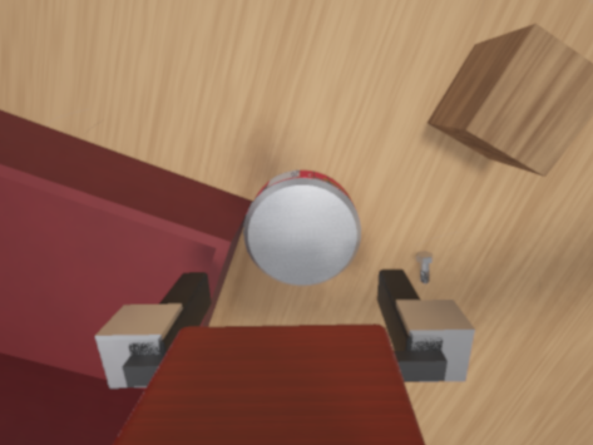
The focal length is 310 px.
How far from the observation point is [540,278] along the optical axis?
0.265 meters

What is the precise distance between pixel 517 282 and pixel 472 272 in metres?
0.044

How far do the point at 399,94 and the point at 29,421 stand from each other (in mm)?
385

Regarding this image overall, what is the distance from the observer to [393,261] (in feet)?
0.861

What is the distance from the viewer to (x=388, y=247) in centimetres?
25.8

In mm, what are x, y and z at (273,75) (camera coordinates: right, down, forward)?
(-15, -103, 211)

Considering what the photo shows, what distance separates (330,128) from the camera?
0.223m

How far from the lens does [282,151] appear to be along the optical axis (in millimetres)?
230

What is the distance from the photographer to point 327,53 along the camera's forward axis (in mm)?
204

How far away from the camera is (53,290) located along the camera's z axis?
0.279 meters

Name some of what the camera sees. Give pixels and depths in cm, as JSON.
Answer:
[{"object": "bolt", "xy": [424, 265], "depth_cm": 25.2}, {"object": "can", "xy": [302, 228], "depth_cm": 21.6}, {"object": "cube", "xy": [522, 99], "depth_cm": 15.7}, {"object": "bin", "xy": [39, 277], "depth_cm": 27.4}]

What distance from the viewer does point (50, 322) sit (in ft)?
0.957

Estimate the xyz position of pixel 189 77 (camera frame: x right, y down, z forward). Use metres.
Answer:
(-0.073, -0.102, 0.214)
